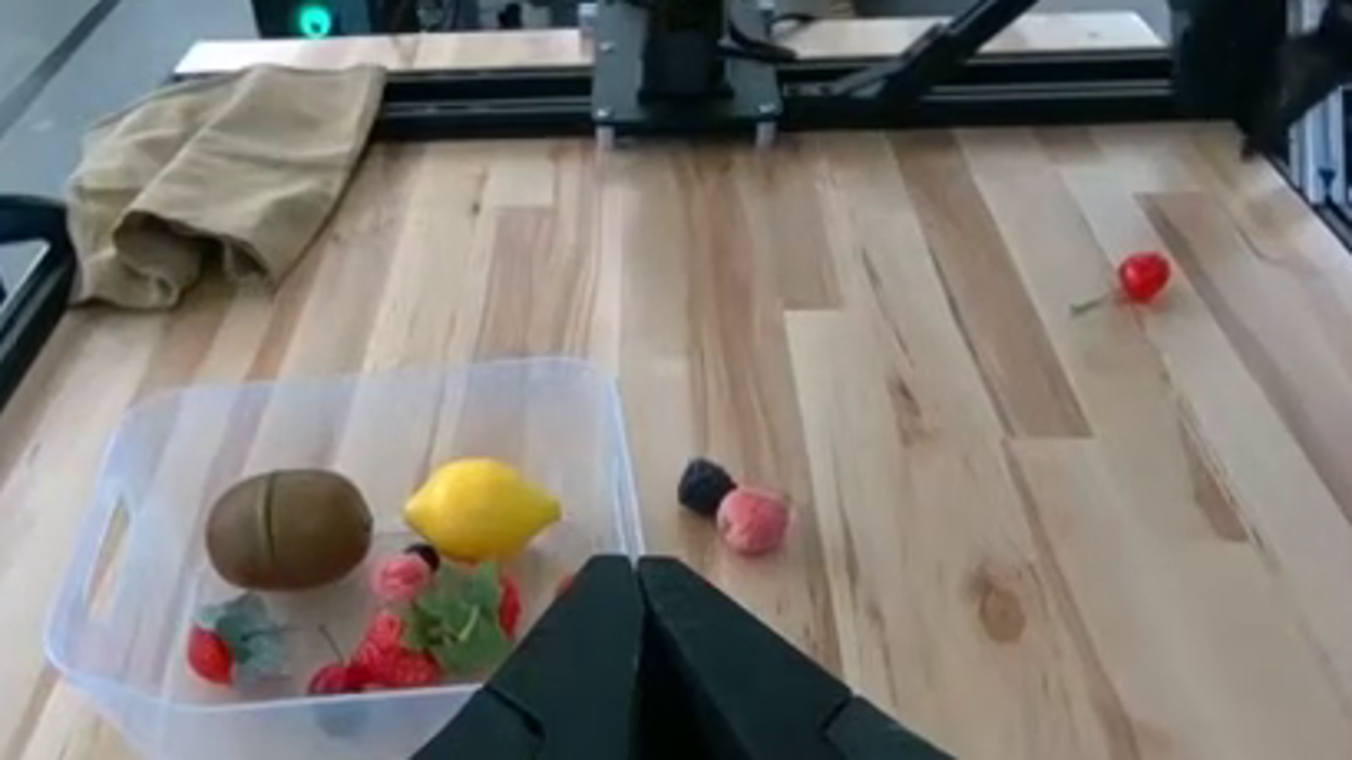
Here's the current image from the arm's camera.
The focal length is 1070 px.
From the lens, the kiwi is about 42.8 cm away.
A gripper closing on the kiwi needs an opening of about 6.5 cm.
To grasp the yellow lemon, the gripper must open about 4.6 cm.
The range from the camera to the small red berry located at (203, 652) is 41.6 cm.
The yellow lemon sits 42.9 cm from the camera.
